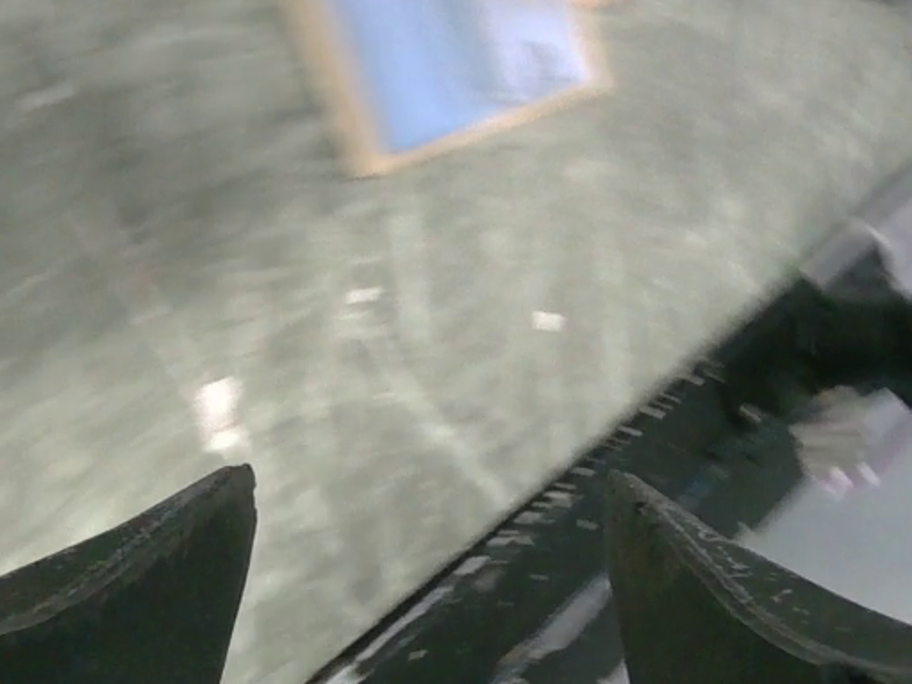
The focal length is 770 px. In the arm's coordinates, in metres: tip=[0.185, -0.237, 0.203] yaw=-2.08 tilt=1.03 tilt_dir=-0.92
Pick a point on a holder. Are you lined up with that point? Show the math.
Holder: at (454, 41)
Spot straight below the gripper: (178, 442)
Offset right in the picture ≈ 0.118 m
Offset up in the picture ≈ 0.187 m
Picture right, in the arm's axes = (cos(yaw), sin(yaw)) = (cos(-2.08), sin(-2.08)) = (-0.487, -0.873)
Picture up, in the arm's axes = (-sin(yaw), cos(yaw)) = (0.873, -0.487)
Move = offset right × picture right + offset up × picture up = 0.118 × (-0.487, -0.873) + 0.187 × (0.873, -0.487) = (0.106, -0.194) m
New position = tip + move = (0.185, -0.237) + (0.106, -0.194) = (0.291, -0.431) m
Length of the move = √(0.106² + (-0.194)²) = 0.221 m
Lined up (within 0.02 m)? 0.221 ≥ 0.02, so no
